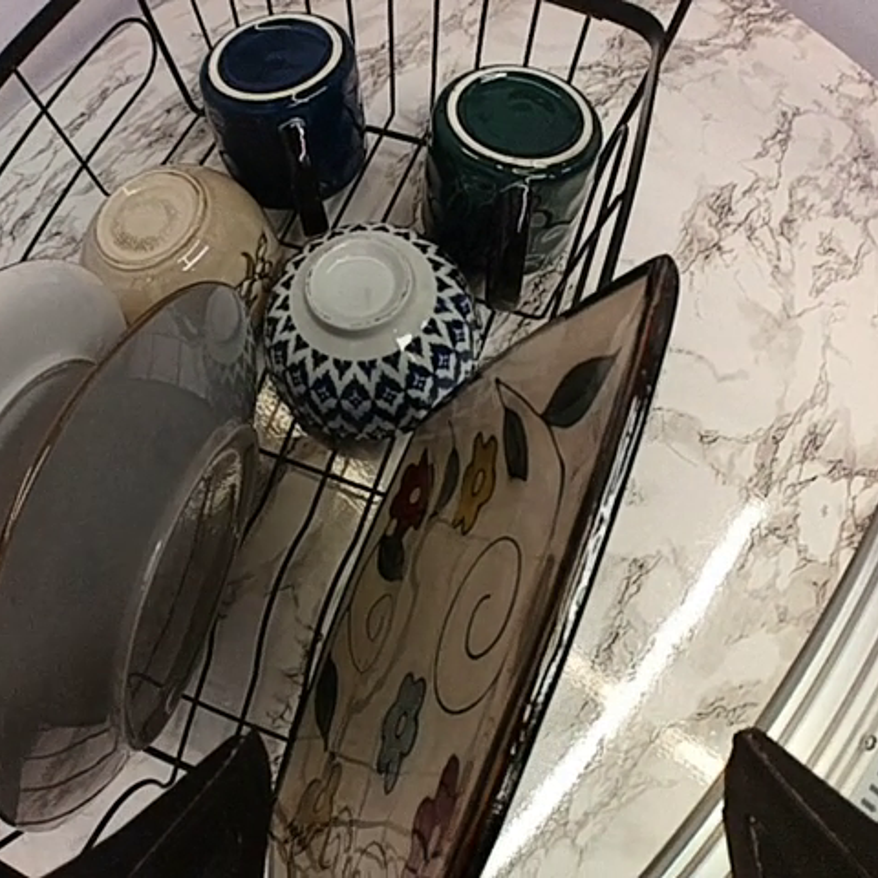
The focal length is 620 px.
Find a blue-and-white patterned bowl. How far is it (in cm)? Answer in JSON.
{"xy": [370, 311], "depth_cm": 26.4}
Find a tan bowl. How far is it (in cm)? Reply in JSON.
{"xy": [178, 227], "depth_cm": 25.5}
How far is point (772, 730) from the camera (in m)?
0.316
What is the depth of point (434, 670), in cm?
16.2
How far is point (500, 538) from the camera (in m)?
0.159
